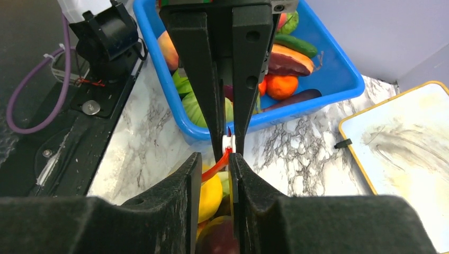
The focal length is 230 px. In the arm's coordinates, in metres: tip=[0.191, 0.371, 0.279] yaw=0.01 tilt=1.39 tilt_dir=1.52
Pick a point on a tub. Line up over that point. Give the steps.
Tub: at (339, 79)
Spot straight below the gripper: (174, 215)
Offset right in the image ~ 0.314 m
Offset up in the image ~ 0.271 m
Image right, in the arm's axes = (cos(yaw), sin(yaw)) = (cos(0.01), sin(0.01)) = (1.000, 0.010)
Image up, in the arm's axes = (-sin(yaw), cos(yaw)) = (-0.010, 1.000)
Move = offset right * image right + offset up * image up = 0.314 * (1.000, 0.010) + 0.271 * (-0.010, 1.000) = (0.311, 0.274) m
New position = tip + move = (0.191, 0.371) + (0.311, 0.274) = (0.502, 0.645) m
Length of the move = sqrt(0.311**2 + 0.274**2) = 0.414 m
Lined up already (within 0.02 m)? 0.414 >= 0.02, so no
